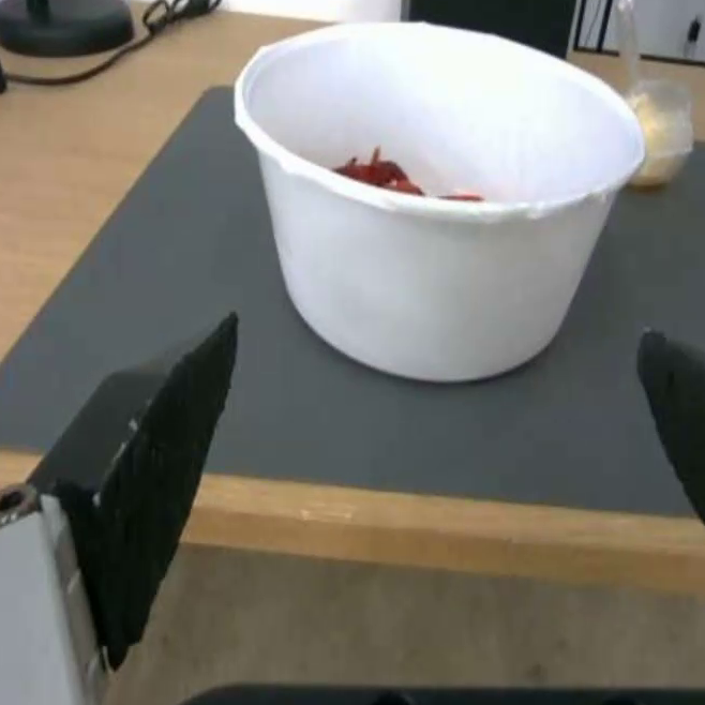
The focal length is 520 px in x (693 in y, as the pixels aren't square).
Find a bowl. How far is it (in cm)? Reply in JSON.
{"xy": [439, 240], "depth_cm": 22.5}
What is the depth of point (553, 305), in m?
0.278
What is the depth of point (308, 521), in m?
0.232
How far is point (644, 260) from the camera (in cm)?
38.9
